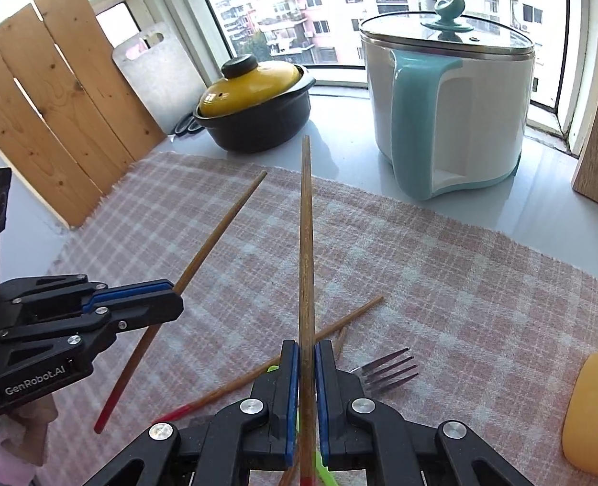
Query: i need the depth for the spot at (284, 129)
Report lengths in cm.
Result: 36.9
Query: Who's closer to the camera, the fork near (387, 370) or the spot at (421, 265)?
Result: fork near (387, 370)
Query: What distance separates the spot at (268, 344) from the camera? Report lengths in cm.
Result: 22.0
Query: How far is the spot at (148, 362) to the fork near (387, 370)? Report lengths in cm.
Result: 21.5
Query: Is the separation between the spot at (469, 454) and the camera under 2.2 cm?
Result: No
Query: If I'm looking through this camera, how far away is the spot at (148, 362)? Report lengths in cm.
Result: 23.8
